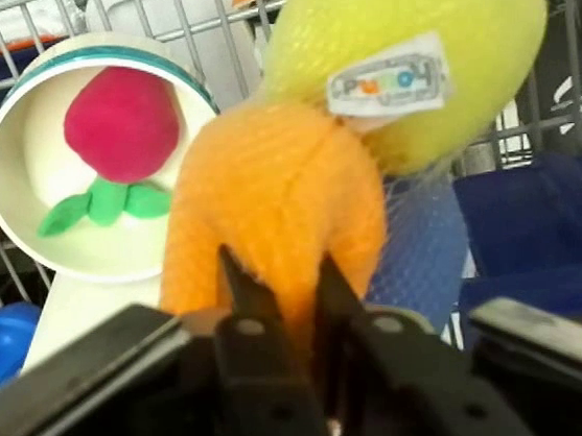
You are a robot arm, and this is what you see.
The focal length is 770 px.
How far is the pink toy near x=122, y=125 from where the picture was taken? Approx. 37.5 cm.
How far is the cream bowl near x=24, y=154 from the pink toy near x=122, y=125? Approx. 6.5 cm.
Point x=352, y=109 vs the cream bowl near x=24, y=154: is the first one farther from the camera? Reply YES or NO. NO.
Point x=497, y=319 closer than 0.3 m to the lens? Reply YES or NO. YES.
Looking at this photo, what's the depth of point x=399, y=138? Approx. 18.3 cm.
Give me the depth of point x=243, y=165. Approx. 16.1 cm.
